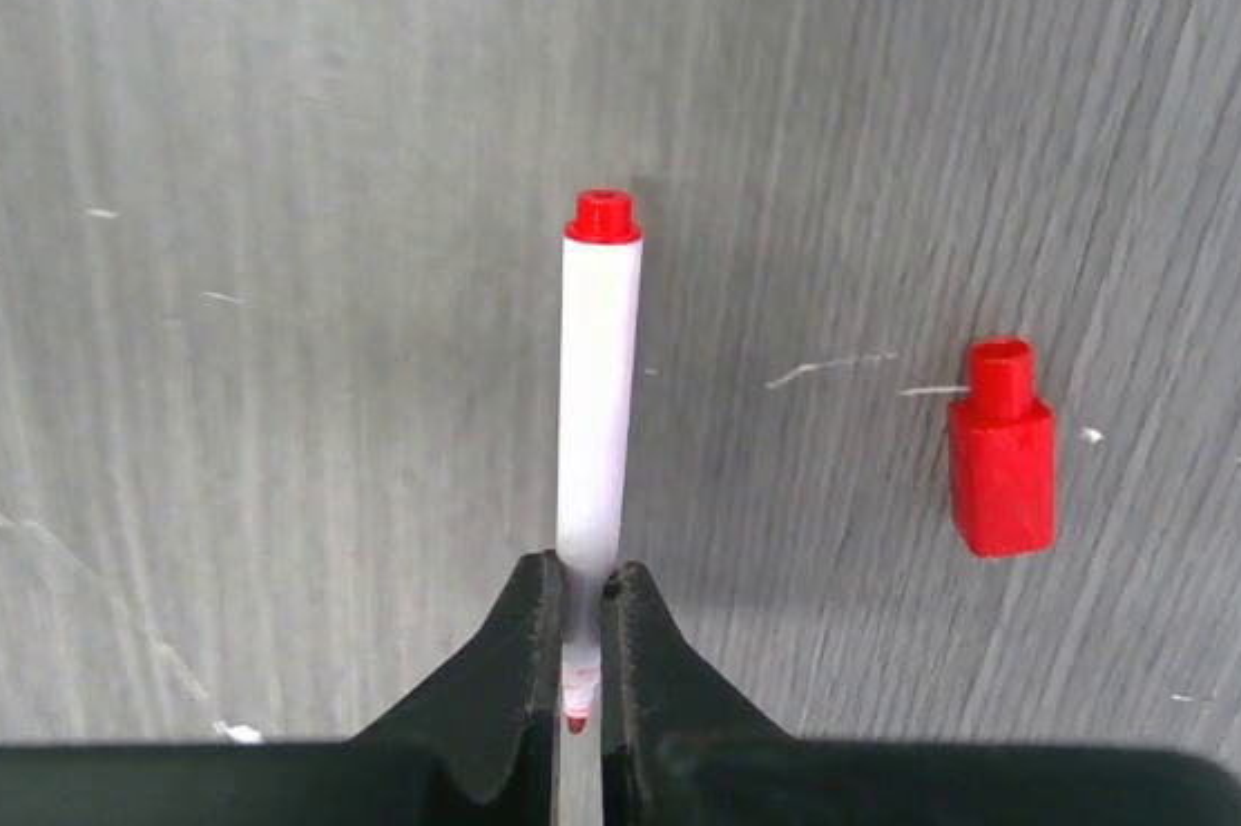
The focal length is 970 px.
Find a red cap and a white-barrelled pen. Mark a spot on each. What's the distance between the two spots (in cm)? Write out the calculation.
Red cap: pixel (1001, 416), depth ~ 14.5 cm
White-barrelled pen: pixel (605, 233), depth ~ 11.9 cm
Difference in the image plane ~ 6.3 cm
Depth difference = 14.5 - 11.9 = 2.6 cm
Distance = sqrt(difference in the image plane**2 + depth difference**2) = sqrt(6.3**2 + 2.6**2) = 6.8 cm
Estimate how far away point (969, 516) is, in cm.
15.3
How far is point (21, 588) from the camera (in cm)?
17.2
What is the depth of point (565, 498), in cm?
13.4
